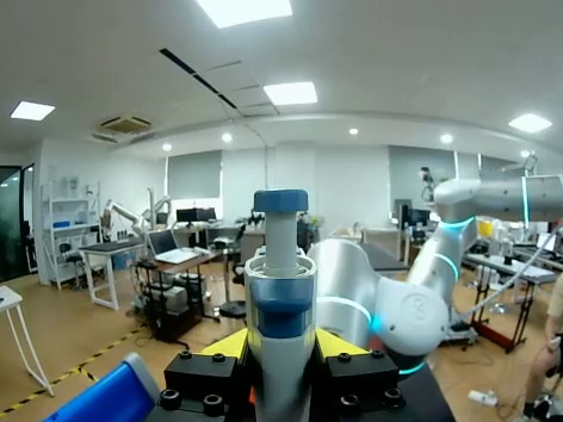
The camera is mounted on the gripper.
> i need the depth for the spot at (234,213)
18.6 ft.
> Need depth of the spot at (354,153) from the camera.
16.8 ft.
> From where this photo was taken, how far away is the spot at (383,255)?
6.9 ft.
> Is it the case that the spot at (171,39) lies farther from the camera than the spot at (413,188)? Answer yes or no.
No.
> Tell me the distance from the viewpoint to the spot at (150,147).
15.7 ft.
> need distance the spot at (171,39) to the spot at (234,213)
14.2 ft.
> distance camera the spot at (377,115)
11.3 ft.
